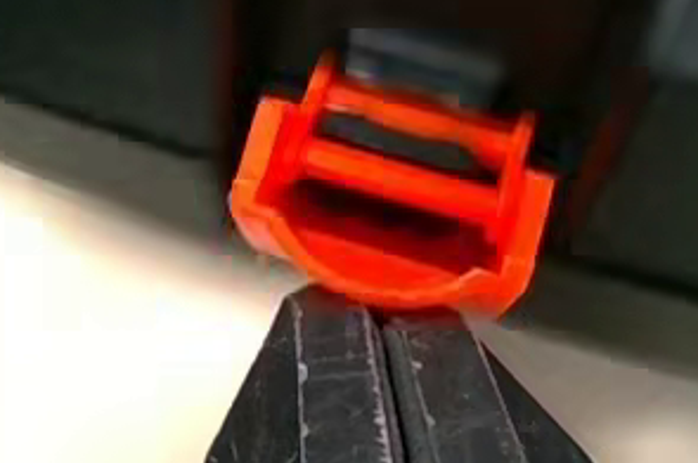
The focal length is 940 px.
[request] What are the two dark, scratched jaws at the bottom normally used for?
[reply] They are normally used to grip and hold objects.
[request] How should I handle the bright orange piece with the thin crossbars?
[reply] Gently, without bending the thin bars
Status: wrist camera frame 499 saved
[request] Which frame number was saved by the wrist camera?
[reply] Frame 499
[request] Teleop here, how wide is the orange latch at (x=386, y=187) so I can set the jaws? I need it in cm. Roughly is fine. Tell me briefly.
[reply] Something like 3 cm.
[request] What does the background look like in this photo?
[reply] Blurry, dark above and pale below
